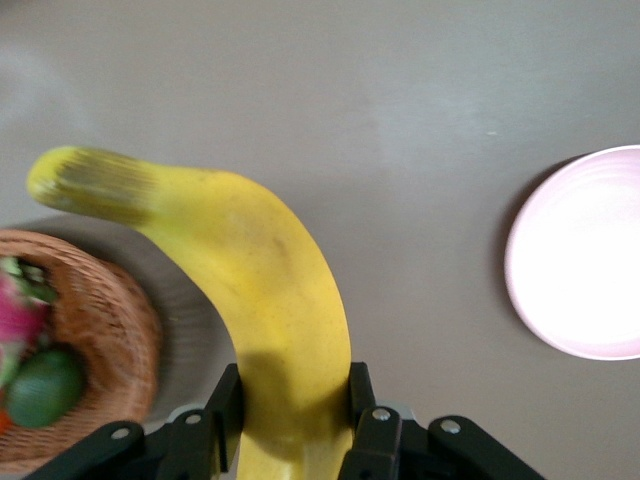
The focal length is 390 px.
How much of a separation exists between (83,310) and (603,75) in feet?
1.822

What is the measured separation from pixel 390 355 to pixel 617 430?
24.6 cm

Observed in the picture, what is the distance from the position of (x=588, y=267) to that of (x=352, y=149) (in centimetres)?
24.8

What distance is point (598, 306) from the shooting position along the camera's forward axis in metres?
0.366

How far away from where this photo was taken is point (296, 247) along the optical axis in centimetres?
12.7

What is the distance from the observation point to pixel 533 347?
1.272 feet

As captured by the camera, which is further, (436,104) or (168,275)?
(168,275)

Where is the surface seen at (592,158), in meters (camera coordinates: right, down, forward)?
(0.237, -0.073, 0.335)

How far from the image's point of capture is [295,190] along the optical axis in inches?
14.94

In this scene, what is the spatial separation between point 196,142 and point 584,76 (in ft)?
1.181

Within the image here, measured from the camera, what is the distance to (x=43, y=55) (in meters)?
0.374

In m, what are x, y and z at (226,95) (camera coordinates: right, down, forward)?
(-0.091, -0.139, 0.367)

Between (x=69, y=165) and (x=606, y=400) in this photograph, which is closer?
(x=69, y=165)

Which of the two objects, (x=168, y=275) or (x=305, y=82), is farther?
(x=168, y=275)

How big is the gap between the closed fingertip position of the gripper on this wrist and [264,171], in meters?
0.254

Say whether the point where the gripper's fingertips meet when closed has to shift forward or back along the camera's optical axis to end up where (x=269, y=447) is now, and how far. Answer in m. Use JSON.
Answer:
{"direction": "back", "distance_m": 0.028}

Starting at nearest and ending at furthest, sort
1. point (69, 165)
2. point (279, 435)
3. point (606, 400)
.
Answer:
point (69, 165), point (279, 435), point (606, 400)

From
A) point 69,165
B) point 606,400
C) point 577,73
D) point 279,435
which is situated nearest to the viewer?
point 69,165

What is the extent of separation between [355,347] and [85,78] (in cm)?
38.1

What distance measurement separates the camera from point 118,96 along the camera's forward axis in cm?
37.5

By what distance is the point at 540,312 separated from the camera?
36.6 cm

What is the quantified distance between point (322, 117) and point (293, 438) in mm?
296

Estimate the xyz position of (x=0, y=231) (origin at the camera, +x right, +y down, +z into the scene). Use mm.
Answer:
(-290, -9, 346)

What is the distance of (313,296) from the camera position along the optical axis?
13.0 cm

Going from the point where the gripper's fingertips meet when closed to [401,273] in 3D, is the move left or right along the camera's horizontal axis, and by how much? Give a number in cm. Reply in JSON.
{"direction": "right", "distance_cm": 9.0}

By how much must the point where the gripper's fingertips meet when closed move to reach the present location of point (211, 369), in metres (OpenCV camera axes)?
(-0.111, 0.081, 0.260)

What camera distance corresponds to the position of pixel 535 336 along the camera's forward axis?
386 millimetres
